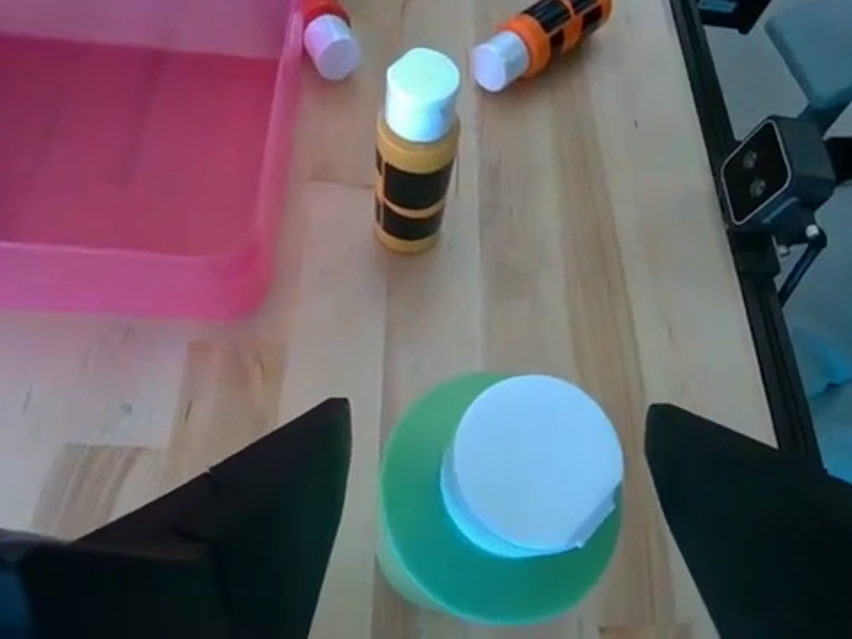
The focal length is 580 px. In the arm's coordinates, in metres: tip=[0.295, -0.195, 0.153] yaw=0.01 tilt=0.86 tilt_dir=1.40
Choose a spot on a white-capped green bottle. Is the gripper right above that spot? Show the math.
White-capped green bottle: pixel (501, 503)
Where the gripper would land: (502, 425)
Error right in the picture ≈ -0.006 m
Error up in the picture ≈ -0.018 m
Picture right, in the arm's axes = (cos(yaw), sin(yaw)) = (cos(0.01), sin(0.01)) = (1.000, 0.010)
Picture up, in the arm's axes = (-sin(yaw), cos(yaw)) = (-0.010, 1.000)
Move = error right * picture right + error up * picture up = -0.006 * (1.000, 0.010) + (-0.018) * (-0.010, 1.000) = (-0.006, -0.018) m
Goal = tip + move = (0.295, -0.195) + (-0.006, -0.018) = (0.289, -0.213) m
Length of the move = sqrt((-0.006)^2 + (-0.018)^2) = 0.019 m
Lined up (within 0.02 m)? 0.019 < 0.02, so yes
